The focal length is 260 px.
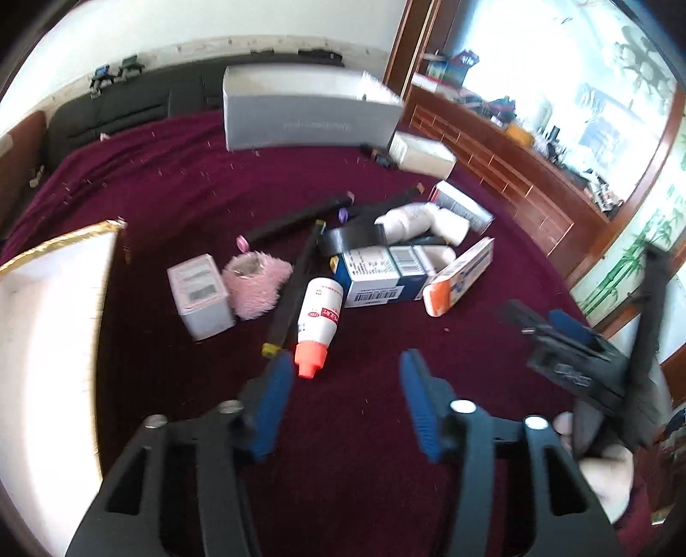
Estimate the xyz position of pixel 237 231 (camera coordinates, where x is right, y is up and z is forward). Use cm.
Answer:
(-10.4, 5.7, 23.6)

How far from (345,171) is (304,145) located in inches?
3.76

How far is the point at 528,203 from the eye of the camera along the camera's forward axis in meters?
0.743

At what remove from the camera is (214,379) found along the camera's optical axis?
0.153 meters

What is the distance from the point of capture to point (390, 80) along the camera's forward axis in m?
1.172

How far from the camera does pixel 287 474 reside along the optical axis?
0.128m

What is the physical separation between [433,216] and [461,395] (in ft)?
0.638

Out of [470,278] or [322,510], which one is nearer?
[322,510]

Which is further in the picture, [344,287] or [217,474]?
[344,287]

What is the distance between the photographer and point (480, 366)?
0.668 ft

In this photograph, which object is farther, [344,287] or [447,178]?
[447,178]

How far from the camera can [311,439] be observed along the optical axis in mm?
146

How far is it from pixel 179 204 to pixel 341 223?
0.613 feet

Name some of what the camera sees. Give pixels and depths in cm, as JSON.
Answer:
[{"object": "maroon desk", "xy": [352, 462], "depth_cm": 14.1}, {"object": "orange cap", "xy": [311, 356], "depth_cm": 16.1}, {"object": "blue-and-white carton", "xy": [377, 279], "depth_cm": 19.1}, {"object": "small white box", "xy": [199, 289], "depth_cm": 15.3}]

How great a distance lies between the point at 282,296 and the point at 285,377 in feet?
0.325

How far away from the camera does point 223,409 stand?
7.0 cm

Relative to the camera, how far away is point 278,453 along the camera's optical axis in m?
0.136

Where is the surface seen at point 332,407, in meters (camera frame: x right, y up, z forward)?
(-0.008, -0.077, 0.162)
